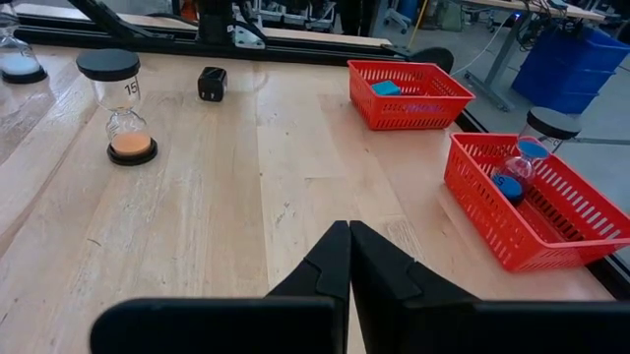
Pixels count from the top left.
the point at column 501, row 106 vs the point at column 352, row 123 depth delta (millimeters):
2136
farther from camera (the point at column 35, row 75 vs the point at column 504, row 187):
point at column 35, row 75
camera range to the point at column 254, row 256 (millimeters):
258
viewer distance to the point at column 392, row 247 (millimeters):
82
